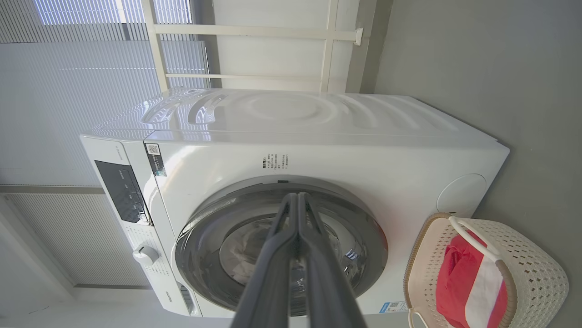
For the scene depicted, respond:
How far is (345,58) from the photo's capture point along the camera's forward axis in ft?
3.294

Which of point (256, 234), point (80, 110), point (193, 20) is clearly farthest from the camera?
point (80, 110)

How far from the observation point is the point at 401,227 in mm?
469

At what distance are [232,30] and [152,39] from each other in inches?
11.79

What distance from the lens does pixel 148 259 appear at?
502 mm

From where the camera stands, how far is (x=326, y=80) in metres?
1.003

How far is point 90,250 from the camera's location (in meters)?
1.475

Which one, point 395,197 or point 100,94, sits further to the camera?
point 100,94

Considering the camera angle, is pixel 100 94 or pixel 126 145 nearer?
pixel 126 145

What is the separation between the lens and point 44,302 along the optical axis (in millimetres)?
1483

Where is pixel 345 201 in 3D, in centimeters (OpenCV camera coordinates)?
(9.4, 6.5, 37.4)

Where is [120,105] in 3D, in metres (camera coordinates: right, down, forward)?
(-0.802, -0.272, 1.042)

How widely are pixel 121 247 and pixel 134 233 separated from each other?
4.409 feet

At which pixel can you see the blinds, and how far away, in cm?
[68, 91], 99.3 cm

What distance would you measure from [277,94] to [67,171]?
4.469 ft

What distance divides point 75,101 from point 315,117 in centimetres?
122.0

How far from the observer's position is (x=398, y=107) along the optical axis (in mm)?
529

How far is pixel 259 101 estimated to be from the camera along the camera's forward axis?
529 mm
